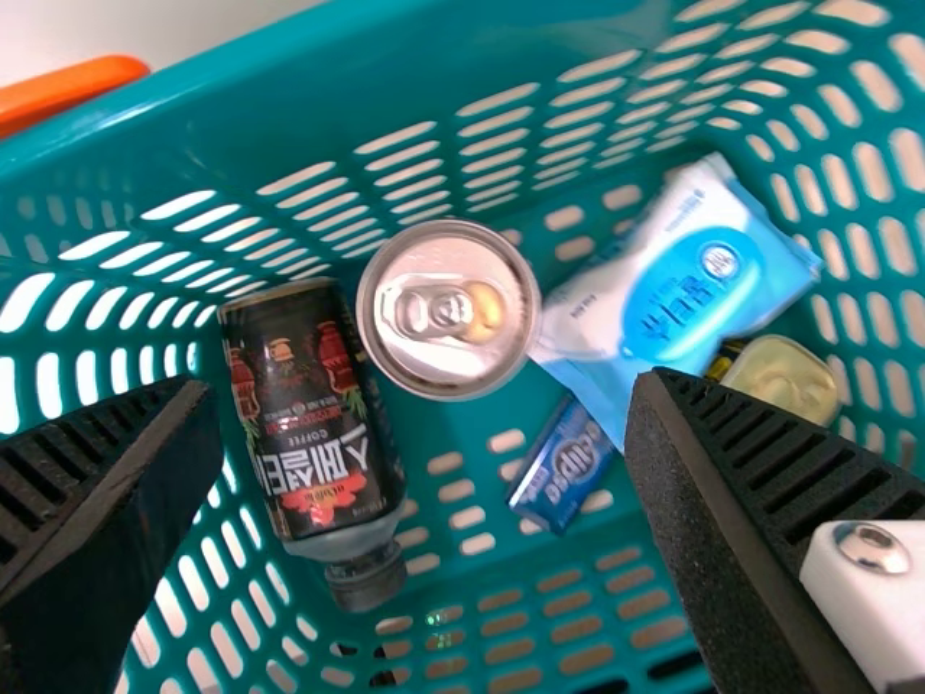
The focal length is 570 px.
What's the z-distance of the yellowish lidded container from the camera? 0.281 meters
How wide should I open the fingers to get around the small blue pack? 0.037 meters
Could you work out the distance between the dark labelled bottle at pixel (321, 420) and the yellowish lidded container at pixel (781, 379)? 0.226 meters
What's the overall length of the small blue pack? 0.065 meters
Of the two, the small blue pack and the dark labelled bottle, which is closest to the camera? the dark labelled bottle
